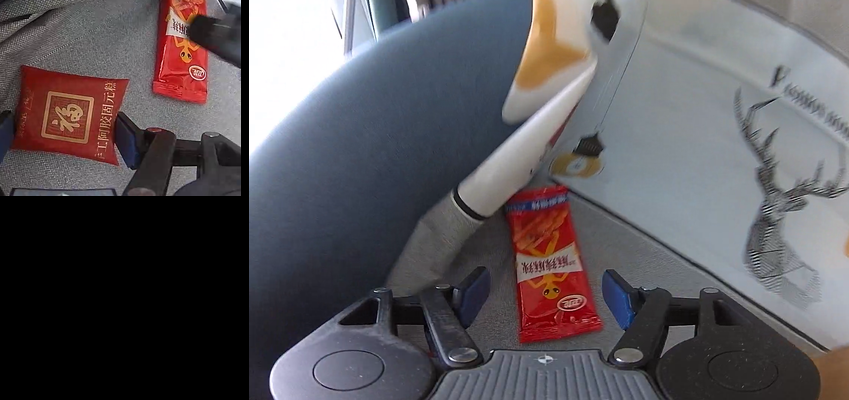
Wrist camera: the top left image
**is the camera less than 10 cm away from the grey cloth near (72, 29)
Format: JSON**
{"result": false}

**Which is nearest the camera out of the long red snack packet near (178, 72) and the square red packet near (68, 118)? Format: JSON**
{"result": "square red packet"}

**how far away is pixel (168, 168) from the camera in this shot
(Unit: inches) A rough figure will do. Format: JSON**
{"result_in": 3}

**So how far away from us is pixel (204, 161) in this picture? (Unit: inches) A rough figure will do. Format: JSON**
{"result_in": 3}

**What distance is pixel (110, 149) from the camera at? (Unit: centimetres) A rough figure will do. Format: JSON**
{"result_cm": 14}

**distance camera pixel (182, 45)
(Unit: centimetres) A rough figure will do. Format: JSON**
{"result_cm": 23}

